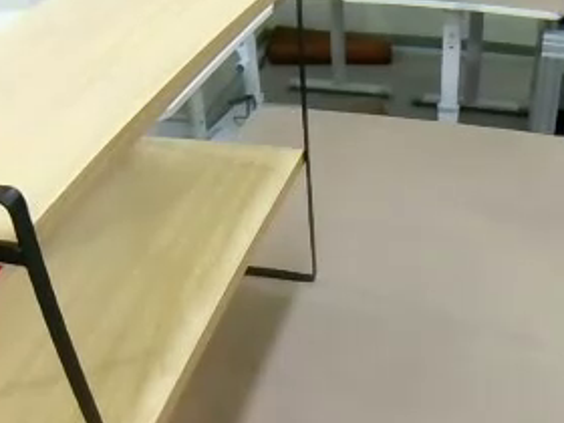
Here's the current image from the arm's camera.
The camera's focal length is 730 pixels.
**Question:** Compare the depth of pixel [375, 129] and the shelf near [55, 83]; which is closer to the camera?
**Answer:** That's the shelf near [55, 83].

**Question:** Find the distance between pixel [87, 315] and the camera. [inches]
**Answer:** The camera is 20.7 in from pixel [87, 315].

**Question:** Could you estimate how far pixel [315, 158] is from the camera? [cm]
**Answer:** The depth is 101.4 cm.

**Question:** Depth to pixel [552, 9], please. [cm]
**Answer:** 186.4 cm from the camera.

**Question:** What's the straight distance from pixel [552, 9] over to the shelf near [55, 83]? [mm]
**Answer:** I'd say 1747 mm.

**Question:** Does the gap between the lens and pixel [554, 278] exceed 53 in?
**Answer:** No.

